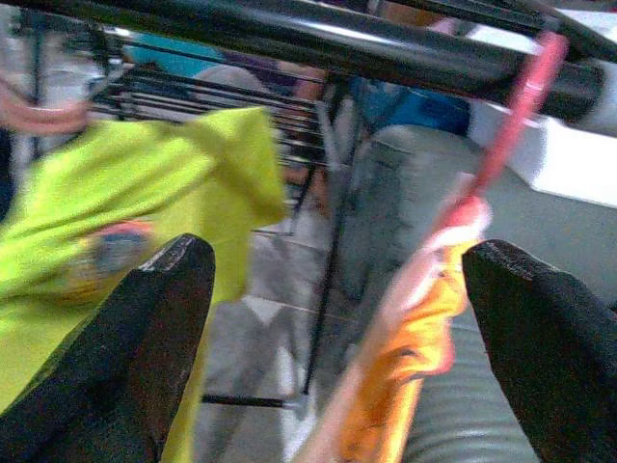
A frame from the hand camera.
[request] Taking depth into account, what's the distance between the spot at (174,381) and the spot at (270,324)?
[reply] 1.030 m.
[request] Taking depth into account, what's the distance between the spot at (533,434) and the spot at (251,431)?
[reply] 0.889 m.
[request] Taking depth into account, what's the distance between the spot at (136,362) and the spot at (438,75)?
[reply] 0.133 m.
